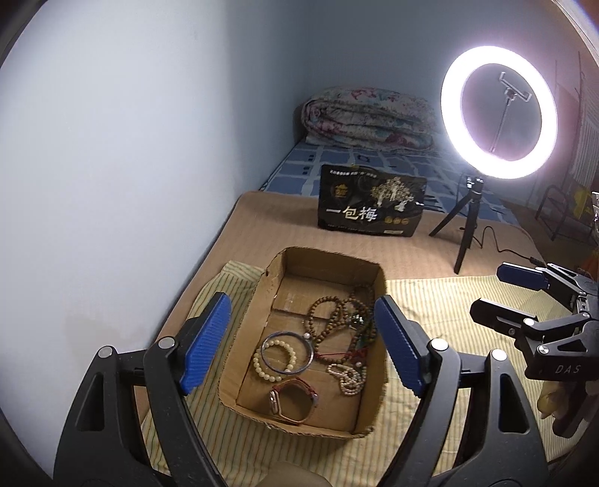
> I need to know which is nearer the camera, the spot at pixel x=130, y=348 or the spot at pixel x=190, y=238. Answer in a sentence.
From the camera's viewpoint, the closer of the spot at pixel x=130, y=348 and the spot at pixel x=190, y=238 is the spot at pixel x=130, y=348.
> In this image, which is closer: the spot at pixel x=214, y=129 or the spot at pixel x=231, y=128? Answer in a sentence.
Weighing the spot at pixel x=214, y=129 against the spot at pixel x=231, y=128 for camera distance, the nearer is the spot at pixel x=214, y=129.
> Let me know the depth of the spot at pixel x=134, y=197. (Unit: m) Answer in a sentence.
The spot at pixel x=134, y=197 sits 0.259 metres from the camera.
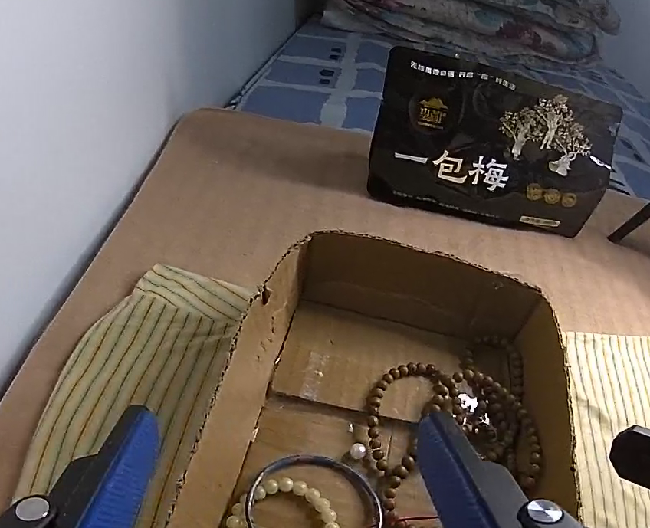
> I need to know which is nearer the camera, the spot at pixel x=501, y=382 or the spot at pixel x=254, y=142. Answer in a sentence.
From the camera's viewpoint, the closer of the spot at pixel x=501, y=382 and the spot at pixel x=254, y=142 is the spot at pixel x=501, y=382.
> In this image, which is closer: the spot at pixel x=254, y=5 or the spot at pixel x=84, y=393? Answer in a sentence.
Weighing the spot at pixel x=254, y=5 against the spot at pixel x=84, y=393 for camera distance, the nearer is the spot at pixel x=84, y=393.
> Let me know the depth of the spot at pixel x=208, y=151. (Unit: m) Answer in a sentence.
The spot at pixel x=208, y=151 sits 0.473 metres from the camera.
